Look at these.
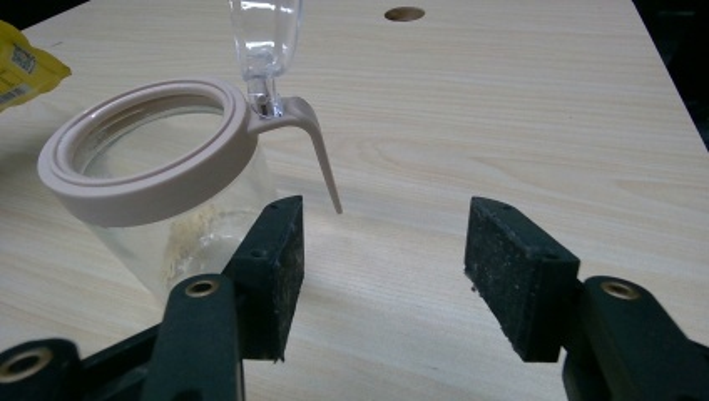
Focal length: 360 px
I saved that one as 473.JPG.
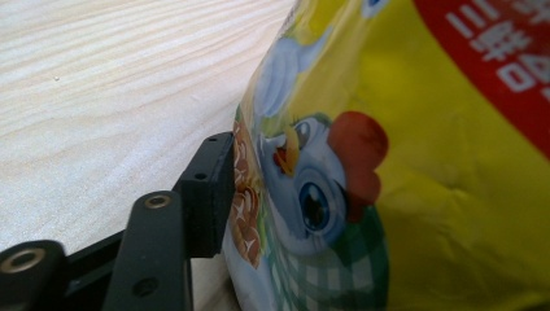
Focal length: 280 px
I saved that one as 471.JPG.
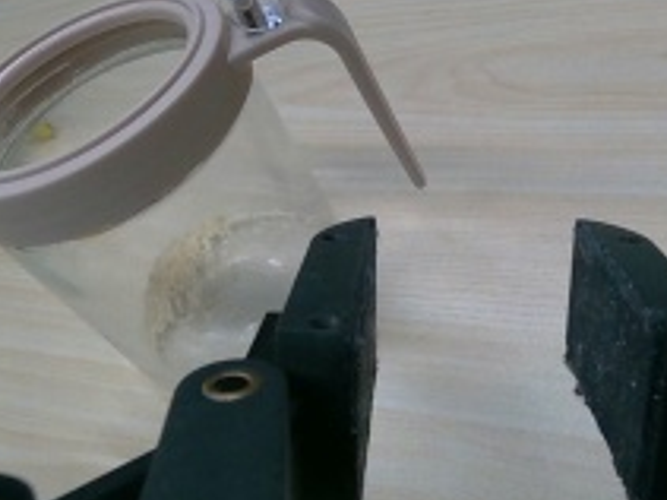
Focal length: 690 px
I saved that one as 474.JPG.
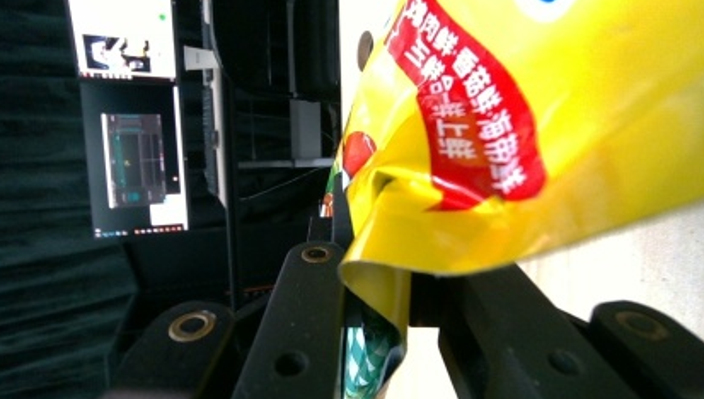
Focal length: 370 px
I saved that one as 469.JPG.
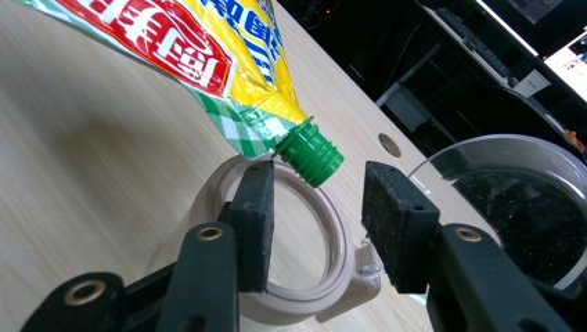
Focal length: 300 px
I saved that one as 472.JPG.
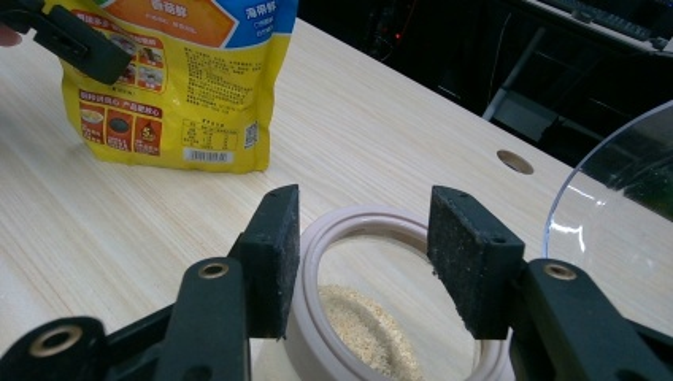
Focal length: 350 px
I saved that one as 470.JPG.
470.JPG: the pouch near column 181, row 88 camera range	22.2 cm
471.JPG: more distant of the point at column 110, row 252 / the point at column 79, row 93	the point at column 79, row 93
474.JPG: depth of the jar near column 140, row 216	15.9 cm
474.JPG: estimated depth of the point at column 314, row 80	31.0 cm
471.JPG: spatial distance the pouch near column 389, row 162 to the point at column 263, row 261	5.4 cm
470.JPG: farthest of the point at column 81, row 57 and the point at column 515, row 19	the point at column 515, row 19
